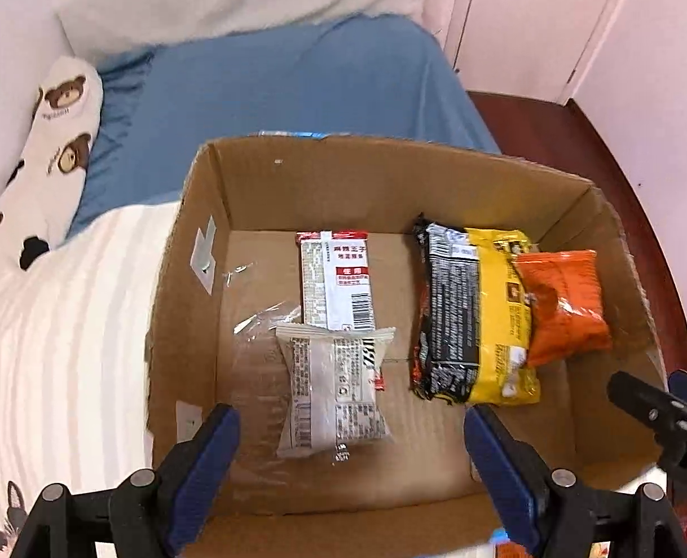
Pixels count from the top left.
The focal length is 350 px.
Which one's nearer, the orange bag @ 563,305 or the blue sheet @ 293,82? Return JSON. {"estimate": "orange bag"}
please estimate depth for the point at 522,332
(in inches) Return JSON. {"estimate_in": 9.6}
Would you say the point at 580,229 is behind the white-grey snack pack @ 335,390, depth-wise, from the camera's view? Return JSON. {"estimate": true}
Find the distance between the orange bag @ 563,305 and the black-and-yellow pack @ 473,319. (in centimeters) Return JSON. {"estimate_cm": 7.3}
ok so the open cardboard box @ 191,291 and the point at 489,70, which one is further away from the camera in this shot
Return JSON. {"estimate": "point at 489,70"}
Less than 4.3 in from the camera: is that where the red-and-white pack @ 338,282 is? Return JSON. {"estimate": false}
